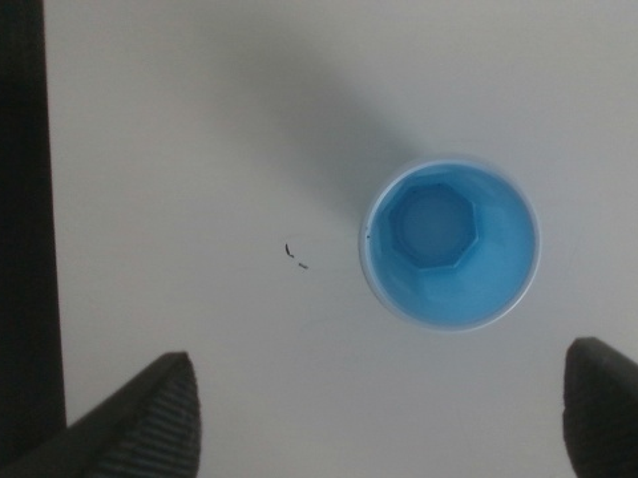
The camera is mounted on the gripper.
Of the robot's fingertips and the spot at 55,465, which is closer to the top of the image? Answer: The robot's fingertips.
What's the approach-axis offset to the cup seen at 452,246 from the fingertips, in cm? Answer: Approx. 19.1 cm.
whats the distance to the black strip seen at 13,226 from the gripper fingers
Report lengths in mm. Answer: Approx. 277 mm.
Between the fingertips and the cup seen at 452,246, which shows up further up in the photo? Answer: The cup seen at 452,246.
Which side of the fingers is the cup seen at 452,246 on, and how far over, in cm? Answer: Right 4.2 cm.
